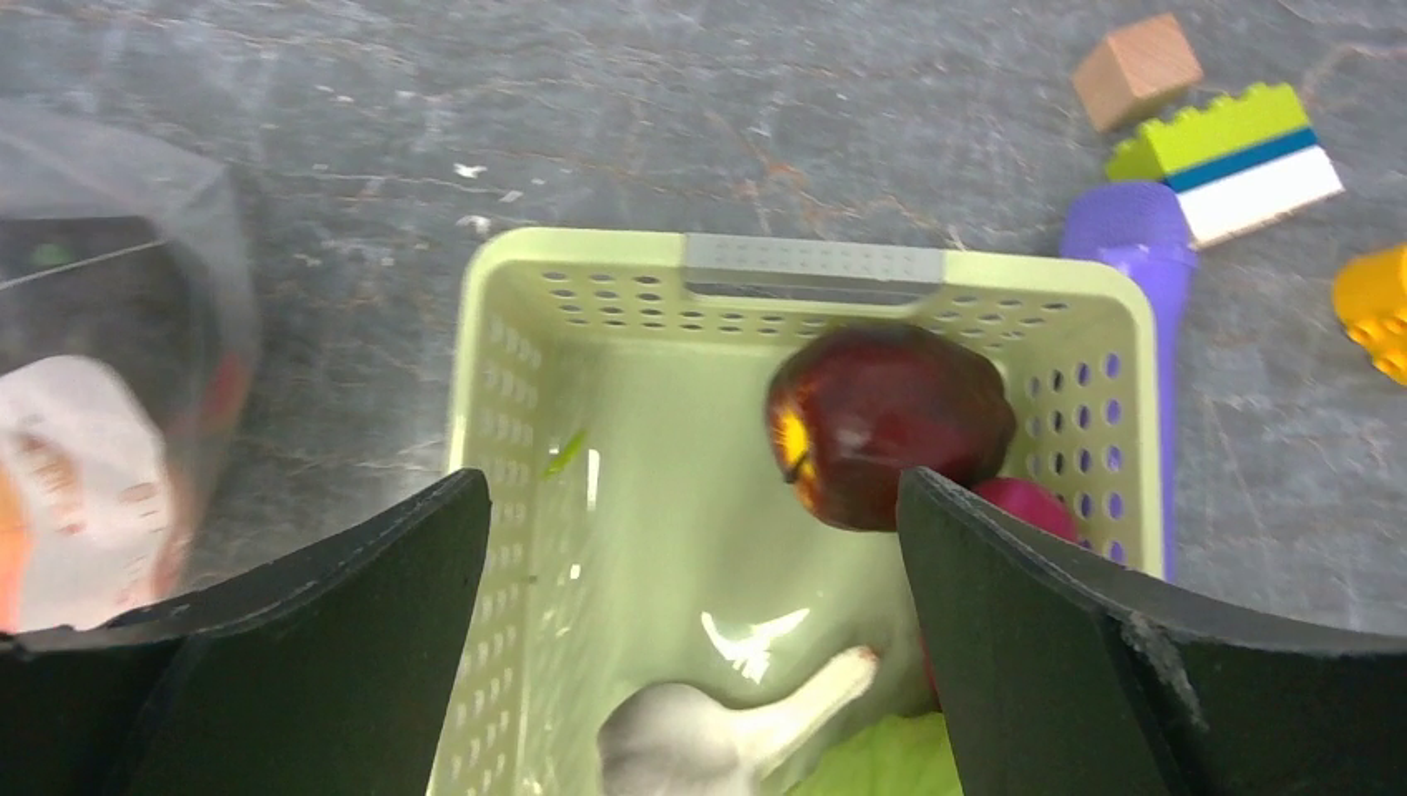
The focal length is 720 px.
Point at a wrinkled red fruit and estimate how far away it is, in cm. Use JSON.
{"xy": [886, 402], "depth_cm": 22.1}
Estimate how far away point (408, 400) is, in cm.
29.3
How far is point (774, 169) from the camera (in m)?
0.310
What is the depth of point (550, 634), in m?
0.279
